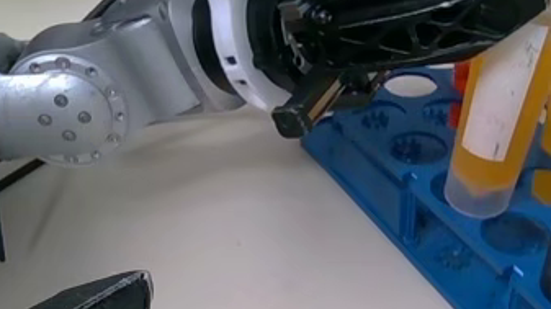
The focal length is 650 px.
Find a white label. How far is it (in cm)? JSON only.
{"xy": [509, 62], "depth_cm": 22.5}
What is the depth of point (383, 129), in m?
0.32
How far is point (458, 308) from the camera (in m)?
0.28
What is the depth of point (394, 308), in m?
0.29
